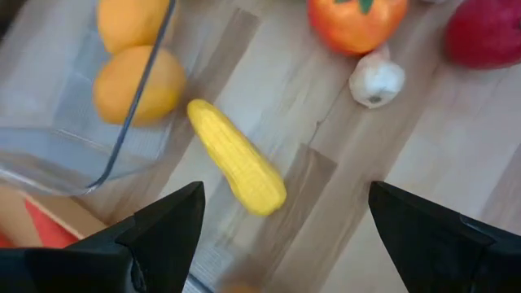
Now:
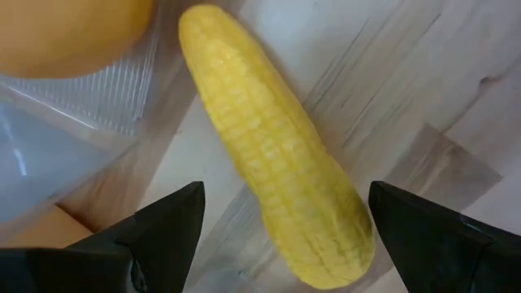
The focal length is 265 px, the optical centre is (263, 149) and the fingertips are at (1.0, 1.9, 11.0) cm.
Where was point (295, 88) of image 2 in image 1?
[242, 131]
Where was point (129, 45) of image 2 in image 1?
[161, 115]
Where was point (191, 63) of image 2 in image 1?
[193, 120]
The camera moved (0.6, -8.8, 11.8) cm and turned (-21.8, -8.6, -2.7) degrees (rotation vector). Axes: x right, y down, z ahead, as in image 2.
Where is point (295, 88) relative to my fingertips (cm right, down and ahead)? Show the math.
Match in image 1: (242, 131)
Lens distortion: small
Corrected for the turn = (242, 131) rotated by (21.8, 8.6, 2.7) degrees = (286, 21)
Parallax in y = 21 - 88 = -67 px
Pixels from centre = 21 - 149 = -128 px
Depth = (focal length * move down - pixels from centre * move ahead) / parallax = (265 * (-8.8) - (-128) * 11.8) / (-67) = (-2332 - (-1510.4)) / (-67) = -821.6 / (-67) = 12.3 cm
Right of the camera = (x - centre x) * depth / focal length = (295 - 263) * 12.3 / 265 = 1.5 cm
Down from the camera = (y - centre y) * depth / focal length = (88 - 149) * 12.3 / 265 = -2.8 cm
From the fingertips = (right, down, depth) - fingertips = (1.5, -2.8, 12.3) - (1.0, 1.9, 11.0) = (0.5, -4.7, 1.3) cm
Between the fingers? no
